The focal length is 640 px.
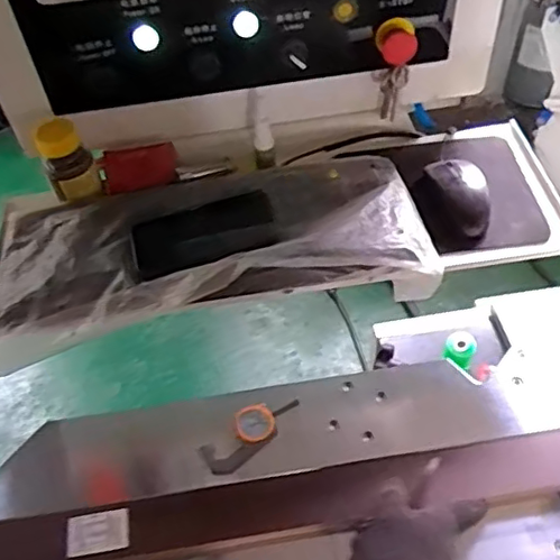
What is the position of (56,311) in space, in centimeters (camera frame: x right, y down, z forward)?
(-22.6, 3.2, 64.6)

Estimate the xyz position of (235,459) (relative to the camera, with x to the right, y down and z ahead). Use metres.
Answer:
(-0.049, 0.196, 0.700)

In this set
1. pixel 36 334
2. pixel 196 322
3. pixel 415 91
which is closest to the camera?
pixel 36 334

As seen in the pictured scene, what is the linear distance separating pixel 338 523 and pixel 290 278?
25.4 centimetres

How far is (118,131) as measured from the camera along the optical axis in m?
0.783

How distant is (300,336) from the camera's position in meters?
1.929

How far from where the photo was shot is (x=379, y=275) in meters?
0.668

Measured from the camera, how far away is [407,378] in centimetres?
75.3

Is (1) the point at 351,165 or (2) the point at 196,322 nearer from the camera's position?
(1) the point at 351,165

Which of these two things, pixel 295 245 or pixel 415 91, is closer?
pixel 295 245

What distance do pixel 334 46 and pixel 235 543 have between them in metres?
0.556

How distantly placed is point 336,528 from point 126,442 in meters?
0.257

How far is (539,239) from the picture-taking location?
0.700 metres

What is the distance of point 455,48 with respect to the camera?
0.769 meters

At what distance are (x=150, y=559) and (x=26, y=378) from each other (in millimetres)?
1295

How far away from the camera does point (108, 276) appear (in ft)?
2.147

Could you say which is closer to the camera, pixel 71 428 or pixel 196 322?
pixel 71 428

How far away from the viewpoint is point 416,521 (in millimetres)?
597

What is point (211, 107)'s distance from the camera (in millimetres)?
770

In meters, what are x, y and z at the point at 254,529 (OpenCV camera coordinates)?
(-0.026, 0.254, 0.654)

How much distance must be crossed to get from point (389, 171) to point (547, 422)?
0.332 metres

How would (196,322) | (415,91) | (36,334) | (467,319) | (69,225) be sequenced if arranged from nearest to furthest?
(36,334) → (69,225) → (415,91) → (467,319) → (196,322)

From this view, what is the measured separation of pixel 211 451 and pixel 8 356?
234mm
